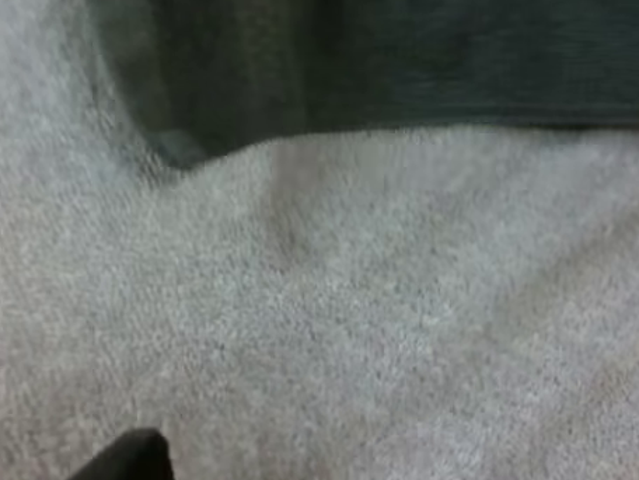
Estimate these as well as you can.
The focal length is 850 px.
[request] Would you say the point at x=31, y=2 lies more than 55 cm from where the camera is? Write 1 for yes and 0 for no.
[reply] 0
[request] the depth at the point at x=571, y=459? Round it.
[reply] 26 cm
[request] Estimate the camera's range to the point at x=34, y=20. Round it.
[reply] 29 cm
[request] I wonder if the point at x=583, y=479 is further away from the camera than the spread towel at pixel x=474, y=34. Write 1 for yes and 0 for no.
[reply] 0
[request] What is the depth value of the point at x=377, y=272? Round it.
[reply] 27 cm
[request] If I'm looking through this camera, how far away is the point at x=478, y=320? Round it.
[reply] 27 cm
